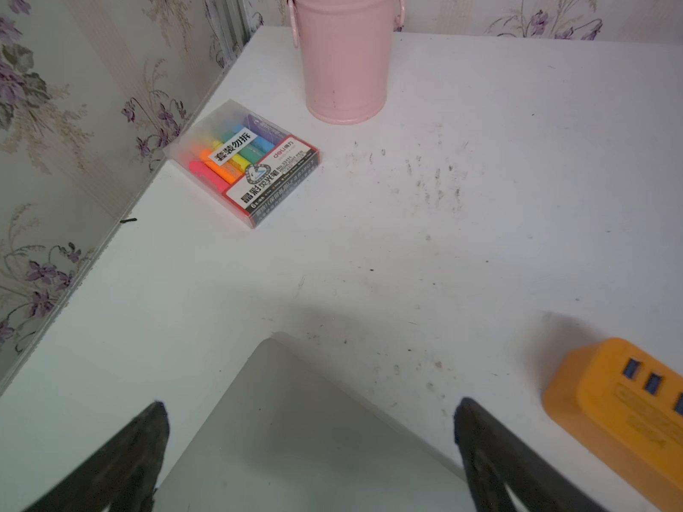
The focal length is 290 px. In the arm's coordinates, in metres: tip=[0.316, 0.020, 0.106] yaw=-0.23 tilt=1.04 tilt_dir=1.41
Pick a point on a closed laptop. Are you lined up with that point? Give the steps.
Closed laptop: at (298, 434)
Going straight down, the gripper lands at: (334, 430)
Error right in the image ~ -0.023 m
Error up in the image ~ -0.002 m
Image right, in the arm's axes = (cos(yaw), sin(yaw)) = (cos(-0.23), sin(-0.23)) = (0.974, -0.228)
Image up, in the arm's axes = (-sin(yaw), cos(yaw)) = (0.228, 0.974)
Move = error right * image right + error up * image up = -0.023 * (0.974, -0.228) + (-0.002) * (0.228, 0.974) = (-0.023, 0.003) m
Target = tip + move = (0.316, 0.020) + (-0.023, 0.003) = (0.293, 0.023) m
Length of the move = sqrt((-0.023)**2 + 0.003**2) = 0.023 m
Lined up (within 0.02 m)? 0.023 >= 0.02, so no
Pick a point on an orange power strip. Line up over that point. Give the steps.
Orange power strip: at (639, 421)
Going straight down, the gripper lands at: (334, 430)
Error right in the image ~ 0.151 m
Error up in the image ~ 0.001 m
Image right, in the arm's axes = (cos(yaw), sin(yaw)) = (cos(-0.23), sin(-0.23)) = (0.974, -0.228)
Image up, in the arm's axes = (-sin(yaw), cos(yaw)) = (0.228, 0.974)
Move = error right * image right + error up * image up = 0.151 * (0.974, -0.228) + 0.001 * (0.228, 0.974) = (0.147, -0.033) m
Target = tip + move = (0.316, 0.020) + (0.147, -0.033) = (0.463, -0.013) m
Length of the move = sqrt(0.147**2 + (-0.033)**2) = 0.151 m
Lined up to begin with (within 0.02 m)? 0.151 >= 0.02, so no
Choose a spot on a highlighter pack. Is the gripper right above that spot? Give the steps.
Highlighter pack: at (250, 163)
Going straight down, the gripper lands at: (334, 430)
Error right in the image ~ -0.077 m
Error up in the image ~ 0.220 m
Image right, in the arm's axes = (cos(yaw), sin(yaw)) = (cos(-0.23), sin(-0.23)) = (0.974, -0.228)
Image up, in the arm's axes = (-sin(yaw), cos(yaw)) = (0.228, 0.974)
Move = error right * image right + error up * image up = -0.077 * (0.974, -0.228) + 0.220 * (0.228, 0.974) = (-0.025, 0.232) m
Target = tip + move = (0.316, 0.020) + (-0.025, 0.232) = (0.291, 0.252) m
Length of the move = sqrt((-0.025)**2 + 0.232**2) = 0.233 m
Lined up (within 0.02 m)? 0.233 >= 0.02, so no
